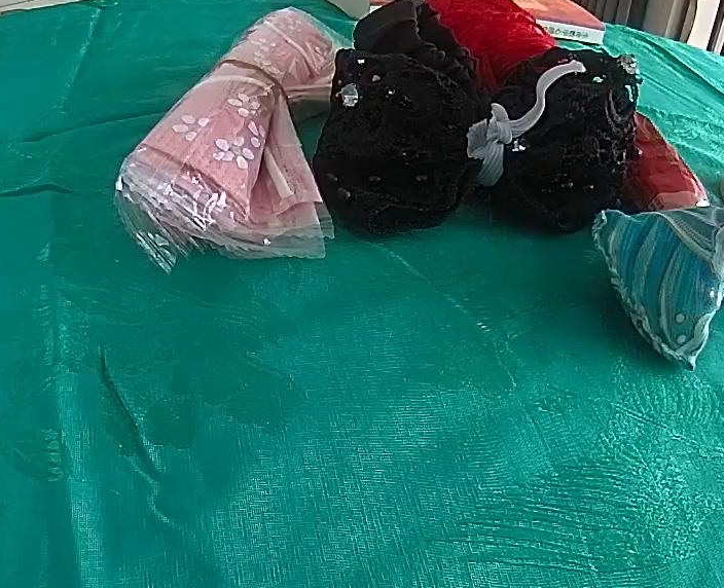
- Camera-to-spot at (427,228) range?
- 20.9 centimeters, roughly.
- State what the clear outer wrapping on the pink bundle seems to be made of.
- It seems to be made of thin, clear plastic.
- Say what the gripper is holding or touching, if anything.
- No gripper is visible in the photo, and nothing appears to be held.
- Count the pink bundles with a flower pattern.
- Just one.
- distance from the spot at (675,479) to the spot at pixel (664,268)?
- The distance is about 5.8 centimeters.
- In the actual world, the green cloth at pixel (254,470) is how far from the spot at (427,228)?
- The distance is about 10.8 centimeters.
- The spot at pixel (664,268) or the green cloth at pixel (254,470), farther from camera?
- Farther: the spot at pixel (664,268)
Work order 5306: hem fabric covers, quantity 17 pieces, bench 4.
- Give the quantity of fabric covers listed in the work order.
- The work order lists 17 pieces.
